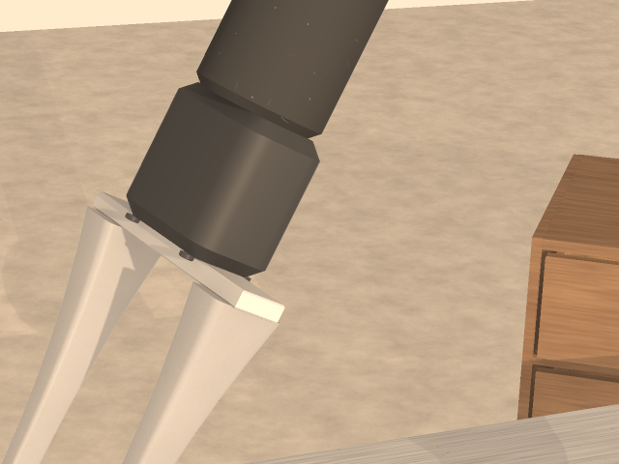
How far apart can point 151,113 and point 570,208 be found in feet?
8.26

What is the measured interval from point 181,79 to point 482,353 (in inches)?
68.42

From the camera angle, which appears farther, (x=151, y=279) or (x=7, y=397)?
(x=151, y=279)

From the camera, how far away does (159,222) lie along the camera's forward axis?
1.921ft

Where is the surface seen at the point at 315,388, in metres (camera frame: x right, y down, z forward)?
(0.010, 0.239, 2.902)

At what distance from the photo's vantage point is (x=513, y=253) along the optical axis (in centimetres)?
350.8

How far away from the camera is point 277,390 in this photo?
9.481 feet

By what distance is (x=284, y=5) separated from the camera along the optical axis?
1.864 feet

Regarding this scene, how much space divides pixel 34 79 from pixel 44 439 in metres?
3.98

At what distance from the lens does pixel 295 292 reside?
10.761 ft

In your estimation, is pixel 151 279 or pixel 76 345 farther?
pixel 151 279

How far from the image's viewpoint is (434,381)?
2.94 metres

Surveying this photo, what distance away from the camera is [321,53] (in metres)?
0.57

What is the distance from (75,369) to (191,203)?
0.266 ft

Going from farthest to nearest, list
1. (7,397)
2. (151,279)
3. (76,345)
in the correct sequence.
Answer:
(151,279) > (7,397) > (76,345)

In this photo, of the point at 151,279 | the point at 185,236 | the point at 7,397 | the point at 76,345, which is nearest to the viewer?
the point at 185,236

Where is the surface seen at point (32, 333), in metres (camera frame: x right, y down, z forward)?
(-0.447, 0.163, 3.065)

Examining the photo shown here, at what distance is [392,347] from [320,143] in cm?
113.6

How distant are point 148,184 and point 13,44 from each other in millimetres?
4342

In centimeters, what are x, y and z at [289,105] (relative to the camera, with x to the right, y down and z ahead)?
(-0.6, -3.8, 57.2)

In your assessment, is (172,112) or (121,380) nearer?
(172,112)

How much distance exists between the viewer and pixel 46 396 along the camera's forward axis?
617 mm

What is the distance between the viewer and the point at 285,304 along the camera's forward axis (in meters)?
3.22
